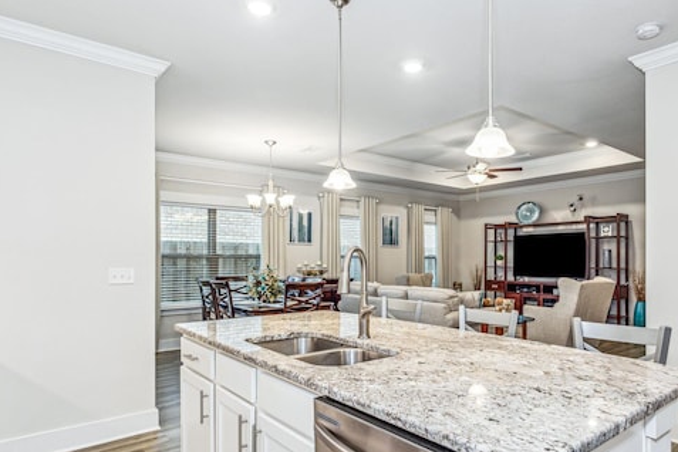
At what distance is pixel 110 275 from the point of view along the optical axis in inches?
130

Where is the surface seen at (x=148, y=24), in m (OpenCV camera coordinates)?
(-1.17, -1.25, 3.01)

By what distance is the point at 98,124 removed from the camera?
334 centimetres

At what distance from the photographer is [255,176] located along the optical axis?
710 cm

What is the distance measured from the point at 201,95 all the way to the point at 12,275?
6.91ft

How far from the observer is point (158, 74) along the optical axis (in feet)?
11.7

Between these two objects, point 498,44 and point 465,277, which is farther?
point 465,277

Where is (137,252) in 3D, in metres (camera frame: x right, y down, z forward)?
(-1.45, 0.20, 3.42)

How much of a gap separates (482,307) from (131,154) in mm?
3799

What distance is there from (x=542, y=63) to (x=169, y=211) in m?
5.12

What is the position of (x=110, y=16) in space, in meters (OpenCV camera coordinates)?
(-1.36, -1.25, 2.93)

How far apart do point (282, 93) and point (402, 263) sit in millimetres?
5076

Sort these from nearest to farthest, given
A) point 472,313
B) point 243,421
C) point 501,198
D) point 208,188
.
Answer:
point 243,421 → point 472,313 → point 208,188 → point 501,198

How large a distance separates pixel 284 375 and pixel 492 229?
8.07 m

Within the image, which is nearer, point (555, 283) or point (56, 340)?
point (56, 340)

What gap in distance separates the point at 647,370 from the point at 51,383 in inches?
134

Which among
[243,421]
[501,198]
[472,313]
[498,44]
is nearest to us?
[243,421]

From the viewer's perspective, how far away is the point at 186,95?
4277 mm

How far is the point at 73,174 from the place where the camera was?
10.6 ft

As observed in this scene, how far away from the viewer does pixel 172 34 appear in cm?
313

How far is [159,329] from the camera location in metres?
6.23

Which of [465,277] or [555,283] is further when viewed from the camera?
[465,277]

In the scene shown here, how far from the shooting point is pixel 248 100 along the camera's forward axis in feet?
14.2
